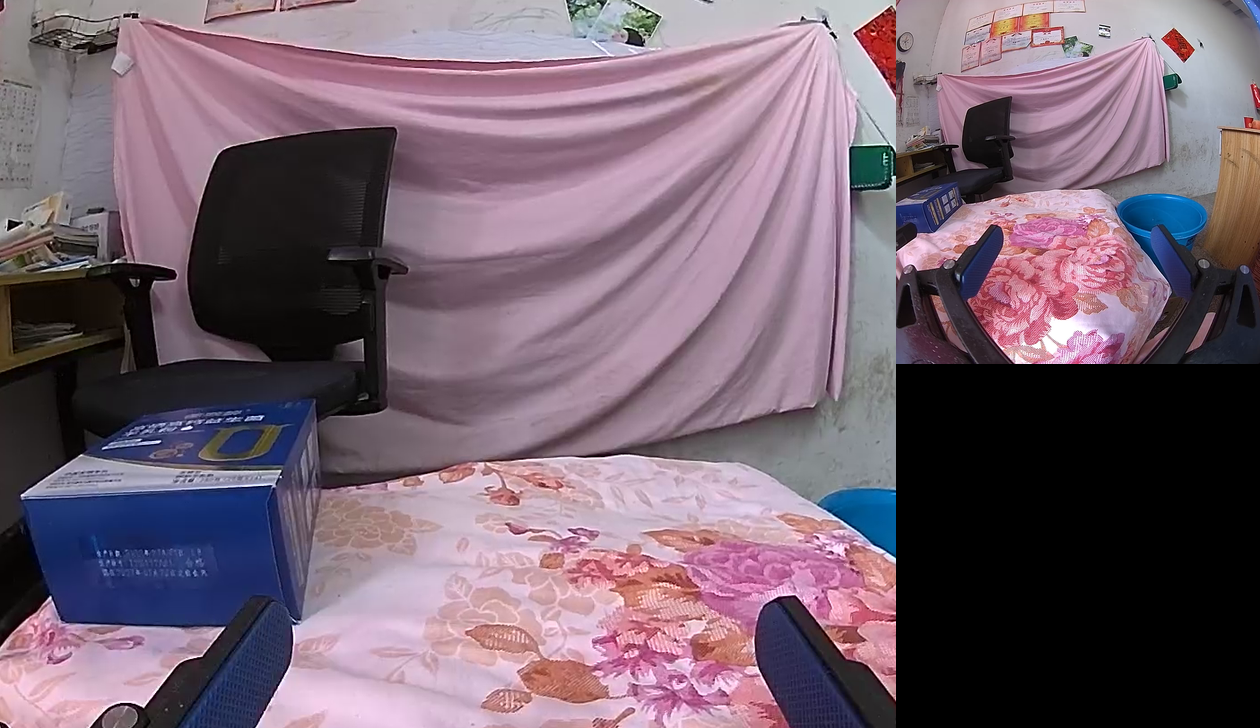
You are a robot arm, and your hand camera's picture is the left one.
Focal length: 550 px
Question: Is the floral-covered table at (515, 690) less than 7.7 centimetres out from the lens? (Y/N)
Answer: N

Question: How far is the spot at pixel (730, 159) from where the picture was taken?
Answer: Roughly 118.6 centimetres from the viewpoint.

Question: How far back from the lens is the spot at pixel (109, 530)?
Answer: 21.8 centimetres or so.

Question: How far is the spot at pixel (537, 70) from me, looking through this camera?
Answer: I'd estimate 113.2 centimetres.

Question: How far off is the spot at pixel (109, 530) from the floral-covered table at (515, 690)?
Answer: Around 19.8 centimetres.

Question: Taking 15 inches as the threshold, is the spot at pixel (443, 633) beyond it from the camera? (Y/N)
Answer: N

